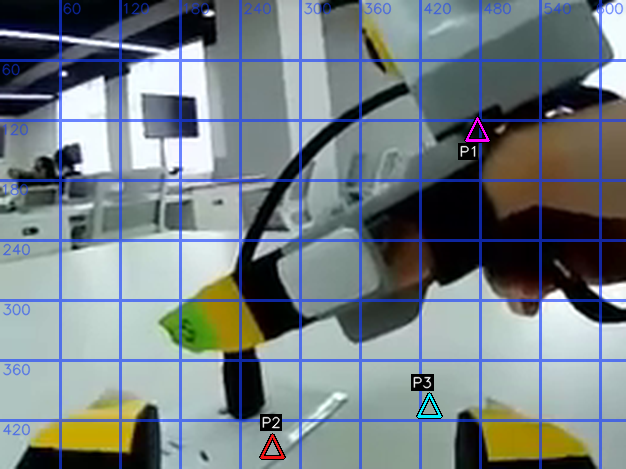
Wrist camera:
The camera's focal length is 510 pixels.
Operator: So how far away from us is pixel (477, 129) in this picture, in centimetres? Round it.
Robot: About 14 cm.
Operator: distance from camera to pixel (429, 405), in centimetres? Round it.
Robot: About 21 cm.
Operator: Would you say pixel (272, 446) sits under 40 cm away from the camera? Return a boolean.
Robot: True
